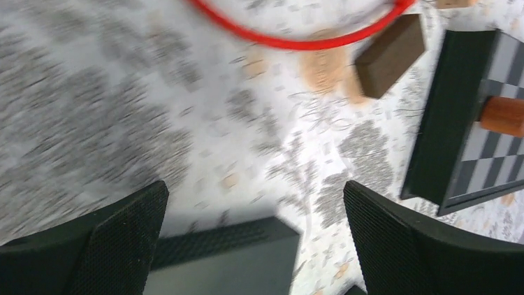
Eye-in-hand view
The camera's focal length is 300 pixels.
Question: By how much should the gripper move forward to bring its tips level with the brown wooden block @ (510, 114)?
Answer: 9.0 cm.

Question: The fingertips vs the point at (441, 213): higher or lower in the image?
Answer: Higher.

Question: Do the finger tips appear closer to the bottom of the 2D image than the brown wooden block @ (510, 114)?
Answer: Yes.

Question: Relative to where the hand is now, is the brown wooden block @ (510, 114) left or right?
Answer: Right.

